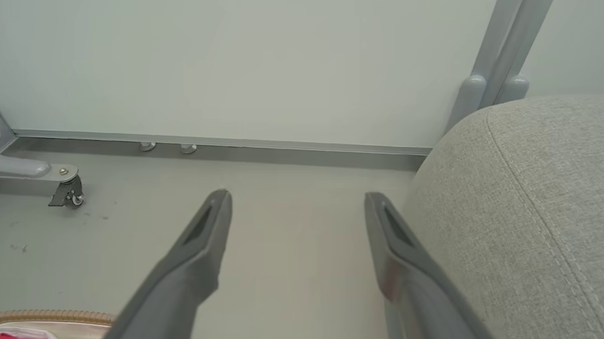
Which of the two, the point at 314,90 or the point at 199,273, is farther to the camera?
the point at 314,90

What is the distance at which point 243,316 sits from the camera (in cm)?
49.4

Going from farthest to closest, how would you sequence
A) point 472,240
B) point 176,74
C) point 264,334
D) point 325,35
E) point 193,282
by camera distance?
point 176,74 > point 325,35 > point 264,334 > point 472,240 > point 193,282

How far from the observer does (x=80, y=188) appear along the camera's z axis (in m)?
0.639

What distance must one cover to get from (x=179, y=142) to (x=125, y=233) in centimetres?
21.5

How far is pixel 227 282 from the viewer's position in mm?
535

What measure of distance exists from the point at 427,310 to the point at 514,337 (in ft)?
0.595

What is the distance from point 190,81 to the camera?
1.984 ft

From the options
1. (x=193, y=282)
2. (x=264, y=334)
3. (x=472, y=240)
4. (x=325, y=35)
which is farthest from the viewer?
(x=325, y=35)

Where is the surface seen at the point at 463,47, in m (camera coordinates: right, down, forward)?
(0.257, -0.194, 0.539)

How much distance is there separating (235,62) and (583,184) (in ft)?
1.645

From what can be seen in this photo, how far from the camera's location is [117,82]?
0.613 meters

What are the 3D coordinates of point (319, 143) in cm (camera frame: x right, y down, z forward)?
(3.6, -5.3, 68.4)

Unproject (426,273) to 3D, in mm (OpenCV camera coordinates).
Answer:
(29, 24, 78)

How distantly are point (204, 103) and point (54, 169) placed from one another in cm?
32.0

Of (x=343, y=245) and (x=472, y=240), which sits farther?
(x=343, y=245)

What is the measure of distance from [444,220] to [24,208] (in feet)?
2.530

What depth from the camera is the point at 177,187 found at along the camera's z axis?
2.263 feet

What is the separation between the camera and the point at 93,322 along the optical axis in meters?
0.340

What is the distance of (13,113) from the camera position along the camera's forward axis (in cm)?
67.2

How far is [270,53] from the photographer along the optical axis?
1.843ft

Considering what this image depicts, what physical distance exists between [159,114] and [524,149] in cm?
61.1

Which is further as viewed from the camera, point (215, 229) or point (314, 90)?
point (314, 90)
